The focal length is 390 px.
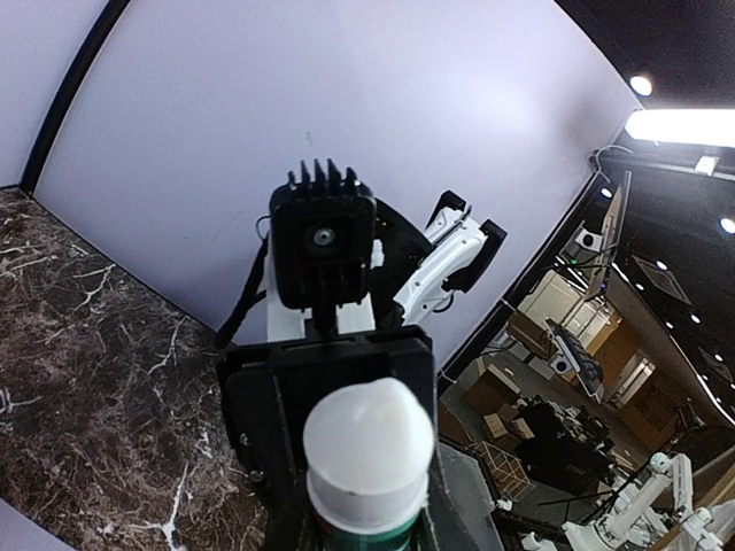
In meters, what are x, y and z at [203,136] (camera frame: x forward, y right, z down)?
(0.665, -0.287, -0.263)

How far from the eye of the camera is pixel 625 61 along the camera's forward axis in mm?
1843

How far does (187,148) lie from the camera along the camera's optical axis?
0.670 m

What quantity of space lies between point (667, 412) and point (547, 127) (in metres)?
5.835

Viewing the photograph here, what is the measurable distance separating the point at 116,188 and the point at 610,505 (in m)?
3.491

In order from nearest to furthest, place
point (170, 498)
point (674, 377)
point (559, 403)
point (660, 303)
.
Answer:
point (170, 498)
point (559, 403)
point (674, 377)
point (660, 303)

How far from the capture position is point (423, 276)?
378 mm

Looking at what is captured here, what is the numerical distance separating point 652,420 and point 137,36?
646.4 centimetres

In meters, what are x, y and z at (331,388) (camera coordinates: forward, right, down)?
(0.161, -0.011, 0.047)

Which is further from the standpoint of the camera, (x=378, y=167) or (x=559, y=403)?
(x=559, y=403)

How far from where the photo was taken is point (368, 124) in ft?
2.210

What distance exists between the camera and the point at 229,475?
1.455 ft

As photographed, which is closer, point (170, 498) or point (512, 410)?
point (170, 498)

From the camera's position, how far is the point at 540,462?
2959 mm

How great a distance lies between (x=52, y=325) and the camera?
1.407 feet

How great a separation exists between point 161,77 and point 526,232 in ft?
2.569

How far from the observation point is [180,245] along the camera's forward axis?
723 millimetres
